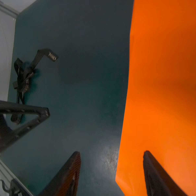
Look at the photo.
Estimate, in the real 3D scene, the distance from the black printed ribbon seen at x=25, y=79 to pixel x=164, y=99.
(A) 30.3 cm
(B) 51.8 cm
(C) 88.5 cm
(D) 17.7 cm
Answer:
B
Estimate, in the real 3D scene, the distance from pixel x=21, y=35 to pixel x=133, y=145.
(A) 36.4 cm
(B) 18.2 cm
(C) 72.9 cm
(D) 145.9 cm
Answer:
C
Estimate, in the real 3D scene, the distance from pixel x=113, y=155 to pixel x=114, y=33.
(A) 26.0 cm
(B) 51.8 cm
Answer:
A
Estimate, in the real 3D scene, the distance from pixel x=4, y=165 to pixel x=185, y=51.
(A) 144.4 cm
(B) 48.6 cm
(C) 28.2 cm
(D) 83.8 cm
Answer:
D
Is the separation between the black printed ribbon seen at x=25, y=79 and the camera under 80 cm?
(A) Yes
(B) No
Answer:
A
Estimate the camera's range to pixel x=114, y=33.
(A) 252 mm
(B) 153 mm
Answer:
A
